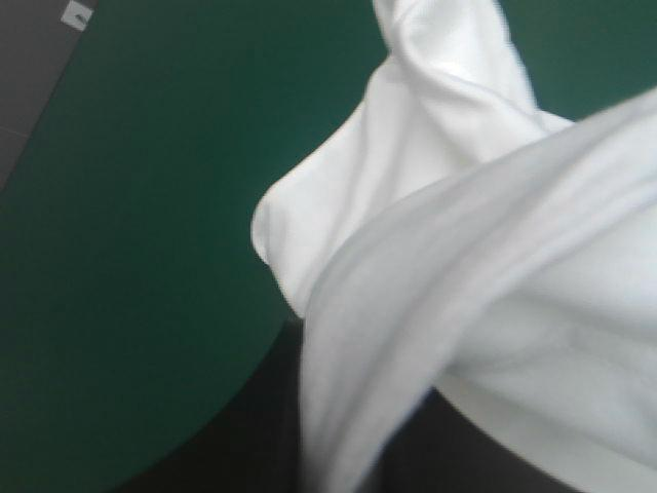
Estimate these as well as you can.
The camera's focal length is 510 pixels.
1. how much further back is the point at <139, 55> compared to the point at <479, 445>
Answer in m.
about 0.358 m
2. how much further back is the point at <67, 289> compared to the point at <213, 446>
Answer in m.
about 0.344 m
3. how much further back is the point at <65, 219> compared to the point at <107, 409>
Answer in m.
about 0.089 m
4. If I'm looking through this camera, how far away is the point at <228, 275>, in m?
about 0.312 m
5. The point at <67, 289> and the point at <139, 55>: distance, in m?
about 0.201 m
